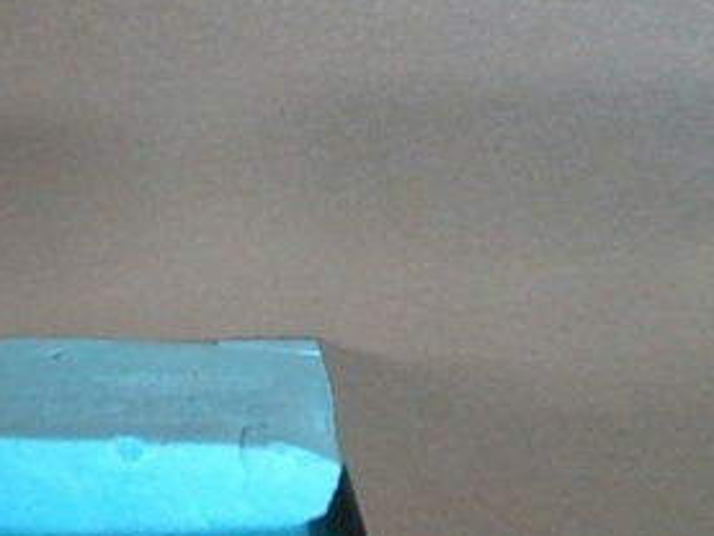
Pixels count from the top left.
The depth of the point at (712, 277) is 206 mm.
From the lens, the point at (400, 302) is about 196 mm away.
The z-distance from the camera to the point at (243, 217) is 187 mm.
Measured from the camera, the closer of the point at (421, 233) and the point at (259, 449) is the point at (259, 449).
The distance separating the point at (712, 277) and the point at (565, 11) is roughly 60 mm.
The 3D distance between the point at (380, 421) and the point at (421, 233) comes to 38 mm.
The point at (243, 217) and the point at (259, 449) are 64 mm apart.
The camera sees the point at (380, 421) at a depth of 202 mm.
